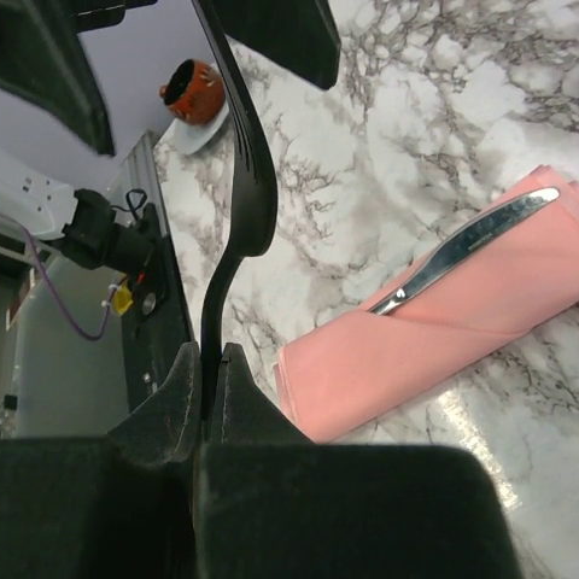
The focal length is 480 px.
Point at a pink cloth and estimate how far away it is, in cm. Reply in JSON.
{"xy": [366, 362], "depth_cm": 33.4}
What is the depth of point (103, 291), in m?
0.779
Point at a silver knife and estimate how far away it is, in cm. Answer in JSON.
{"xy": [510, 214], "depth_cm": 29.3}
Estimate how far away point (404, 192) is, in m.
0.381
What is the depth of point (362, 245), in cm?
39.7
